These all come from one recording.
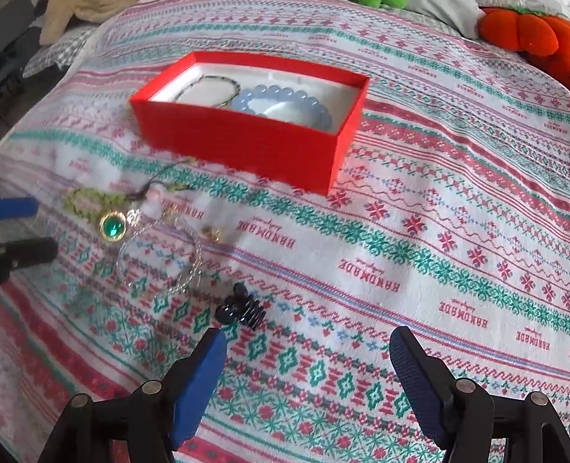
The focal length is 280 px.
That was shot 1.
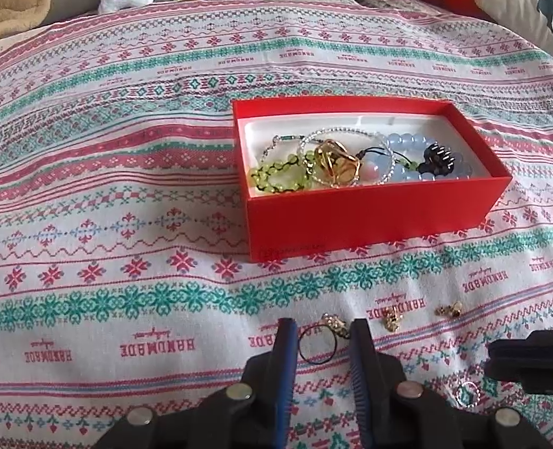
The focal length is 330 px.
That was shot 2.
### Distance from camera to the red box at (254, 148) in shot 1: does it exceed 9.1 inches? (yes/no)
no

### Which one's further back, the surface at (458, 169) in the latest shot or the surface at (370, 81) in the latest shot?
Ranking the surface at (458, 169) in the latest shot and the surface at (370, 81) in the latest shot by depth, the farther comes out as the surface at (370, 81) in the latest shot.

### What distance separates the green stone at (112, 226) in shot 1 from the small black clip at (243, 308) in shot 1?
The distance separating the green stone at (112, 226) in shot 1 and the small black clip at (243, 308) in shot 1 is roughly 4.6 inches.

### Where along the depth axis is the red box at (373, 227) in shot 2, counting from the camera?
The estimated depth of the red box at (373, 227) in shot 2 from the camera is 7.5 inches.

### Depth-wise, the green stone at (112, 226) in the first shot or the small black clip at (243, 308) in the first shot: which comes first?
For the green stone at (112, 226) in the first shot versus the small black clip at (243, 308) in the first shot, closer to the camera is the small black clip.

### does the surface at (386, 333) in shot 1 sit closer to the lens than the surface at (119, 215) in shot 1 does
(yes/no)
yes

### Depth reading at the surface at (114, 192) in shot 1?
The distance from the camera to the surface at (114, 192) in shot 1 comes out to 8.0 inches.

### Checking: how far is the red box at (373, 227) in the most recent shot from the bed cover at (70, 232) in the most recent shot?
The bed cover at (70, 232) in the most recent shot lies at a distance from the red box at (373, 227) in the most recent shot of about 7.5 inches.

